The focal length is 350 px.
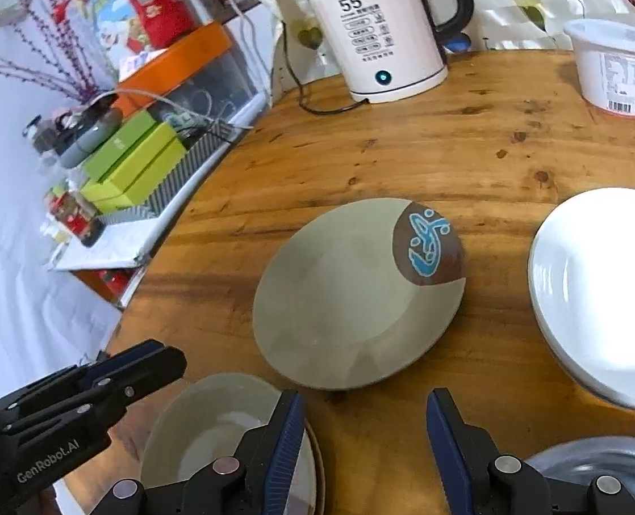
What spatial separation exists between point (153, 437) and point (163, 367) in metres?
0.10

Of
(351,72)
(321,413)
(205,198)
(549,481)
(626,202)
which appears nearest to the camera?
(549,481)

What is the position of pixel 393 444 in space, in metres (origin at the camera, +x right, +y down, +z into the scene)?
(0.039, 0.100, 0.164)

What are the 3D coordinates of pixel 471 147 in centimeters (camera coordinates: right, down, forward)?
(13.9, -10.7, 29.2)

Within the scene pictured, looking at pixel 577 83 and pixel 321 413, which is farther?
pixel 577 83

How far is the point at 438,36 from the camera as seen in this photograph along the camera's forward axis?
0.38m

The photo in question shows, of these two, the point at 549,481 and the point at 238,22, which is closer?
the point at 549,481

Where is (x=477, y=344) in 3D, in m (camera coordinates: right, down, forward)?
(0.090, 0.048, 0.178)

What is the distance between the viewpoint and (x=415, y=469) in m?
0.15

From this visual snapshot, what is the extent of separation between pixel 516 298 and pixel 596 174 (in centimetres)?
14.3

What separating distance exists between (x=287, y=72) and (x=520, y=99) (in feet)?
1.44

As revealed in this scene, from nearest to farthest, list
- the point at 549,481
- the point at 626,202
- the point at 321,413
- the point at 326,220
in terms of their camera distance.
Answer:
1. the point at 549,481
2. the point at 626,202
3. the point at 321,413
4. the point at 326,220

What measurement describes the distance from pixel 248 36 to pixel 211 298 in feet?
2.06

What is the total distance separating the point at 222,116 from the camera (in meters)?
0.69

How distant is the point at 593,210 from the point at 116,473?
1.347 ft

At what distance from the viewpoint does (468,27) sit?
0.43m

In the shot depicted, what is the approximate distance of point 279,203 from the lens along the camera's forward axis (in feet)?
1.21

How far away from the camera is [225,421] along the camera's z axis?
0.21 meters

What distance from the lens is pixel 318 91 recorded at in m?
0.57

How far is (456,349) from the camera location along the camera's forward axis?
182 millimetres

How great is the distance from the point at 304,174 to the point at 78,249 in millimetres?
707

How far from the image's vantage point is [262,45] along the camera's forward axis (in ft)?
2.19

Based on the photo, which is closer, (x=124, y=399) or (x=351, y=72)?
(x=124, y=399)
